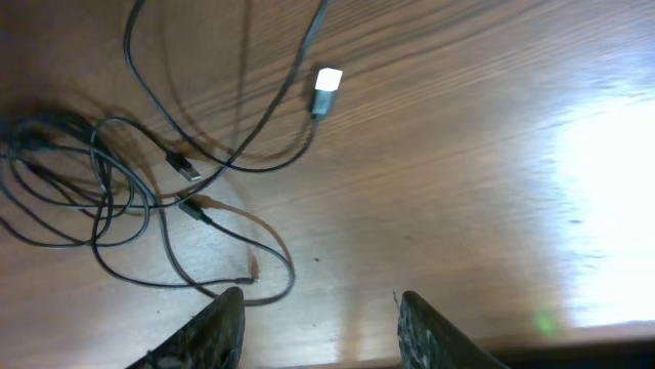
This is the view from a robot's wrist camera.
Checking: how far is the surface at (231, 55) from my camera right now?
9.0 inches
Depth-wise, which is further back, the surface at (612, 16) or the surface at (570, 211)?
the surface at (570, 211)
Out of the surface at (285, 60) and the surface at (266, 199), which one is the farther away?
the surface at (266, 199)
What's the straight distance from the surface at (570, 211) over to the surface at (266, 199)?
9.2 inches
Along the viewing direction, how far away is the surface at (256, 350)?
16.5 inches
